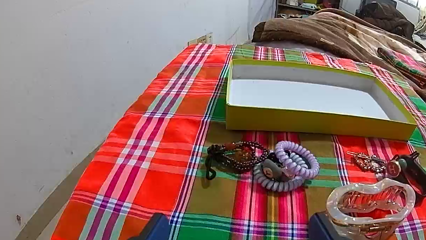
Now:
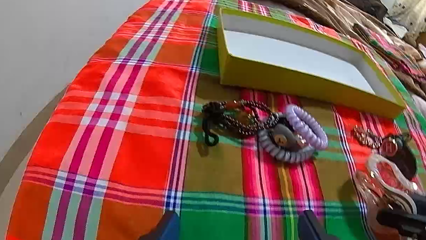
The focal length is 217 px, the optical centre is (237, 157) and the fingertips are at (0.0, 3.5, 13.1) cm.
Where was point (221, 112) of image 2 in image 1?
[222, 153]
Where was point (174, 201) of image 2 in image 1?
[176, 219]
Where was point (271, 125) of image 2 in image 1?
[262, 161]
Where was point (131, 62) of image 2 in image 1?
[157, 115]
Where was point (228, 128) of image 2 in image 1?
[228, 165]
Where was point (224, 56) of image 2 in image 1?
[227, 105]
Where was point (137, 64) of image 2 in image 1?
[161, 116]
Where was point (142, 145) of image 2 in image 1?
[159, 179]
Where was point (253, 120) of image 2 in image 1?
[248, 158]
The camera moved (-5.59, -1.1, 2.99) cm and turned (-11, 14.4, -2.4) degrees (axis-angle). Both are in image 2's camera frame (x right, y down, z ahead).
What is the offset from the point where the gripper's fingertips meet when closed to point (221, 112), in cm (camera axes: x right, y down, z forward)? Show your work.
Same point in image 1: (222, 153)
Lens distortion: small
With the camera's turn undone = (222, 153) rotated by (11, -14.4, 2.4) degrees = (165, 107)
Parallax in x = 165 - 221 = -56 px
Pixels from centre = 165 - 237 = -72 px
Depth = (focal length * move right - pixels from centre * move ahead) / parallax = (217 * (-5.59) - (-72) * 2.99) / (-56) = (-1213.03 - (-215.28)) / (-56) = -997.75 / (-56) = 17.8 cm
Right of the camera = (x - centre x) * depth / focal length = (221 - 237) * 17.8 / 217 = -1.3 cm
Down from the camera = (y - centre y) * depth / focal length = (112 - 157) * 17.8 / 217 = -3.7 cm
From the fingertips = (right, down, depth) - fingertips = (-1.3, -3.7, 17.8) - (0.0, 3.5, 13.1) = (-1.3, -7.2, 4.7) cm
Between the fingers? no
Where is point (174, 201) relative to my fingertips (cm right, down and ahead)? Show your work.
Same point in image 1: (176, 219)
Lens distortion: small
With the camera's turn undone = (176, 219) rotated by (11, -14.4, 2.4) degrees = (113, 176)
Parallax in x = 113 - 174 = -61 px
Pixels from centre = 113 - 237 = -124 px
Depth = (focal length * move right - pixels from centre * move ahead) / parallax = (217 * (-5.59) - (-124) * 2.99) / (-61) = (-1213.03 - (-370.76)) / (-61) = -842.27 / (-61) = 13.8 cm
Right of the camera ≈ -4.2 cm
Down from the camera ≈ 2.9 cm
From the fingertips = (right, down, depth) - fingertips = (-4.2, 2.9, 13.8) - (0.0, 3.5, 13.1) = (-4.2, -0.6, 0.7) cm
Between the fingers? maybe
